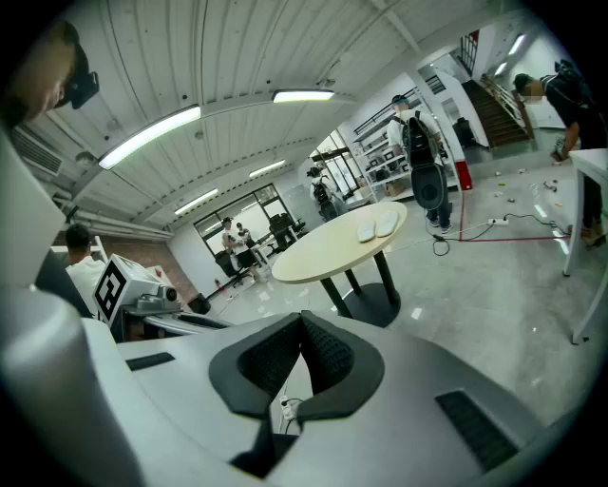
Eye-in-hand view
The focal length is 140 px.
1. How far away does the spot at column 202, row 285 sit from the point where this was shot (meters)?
4.43
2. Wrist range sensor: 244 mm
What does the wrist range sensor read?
244 mm
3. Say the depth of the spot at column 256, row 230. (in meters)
5.57
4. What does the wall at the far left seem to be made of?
It seems to be made of brick.
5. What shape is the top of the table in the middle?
The tabletop is round.
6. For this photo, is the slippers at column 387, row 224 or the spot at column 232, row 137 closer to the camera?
slippers at column 387, row 224
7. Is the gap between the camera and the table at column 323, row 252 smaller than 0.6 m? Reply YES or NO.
NO
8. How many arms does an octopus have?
An octopus has eight arms.
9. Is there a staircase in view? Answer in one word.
Yes
